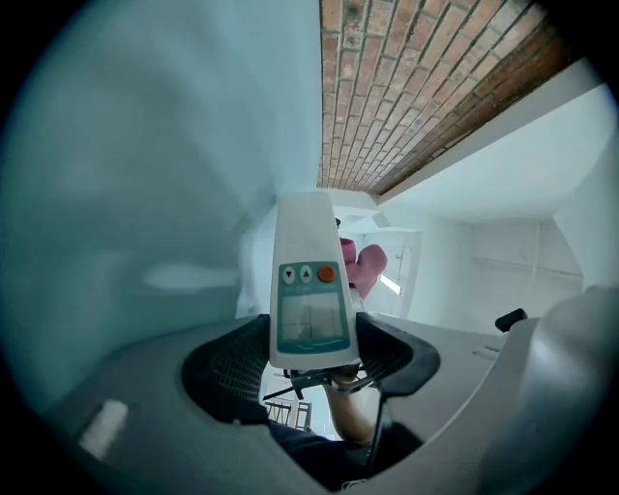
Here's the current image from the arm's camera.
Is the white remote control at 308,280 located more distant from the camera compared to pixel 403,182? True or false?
false
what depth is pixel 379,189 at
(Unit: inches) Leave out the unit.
53.5
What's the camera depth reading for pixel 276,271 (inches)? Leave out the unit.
3.8
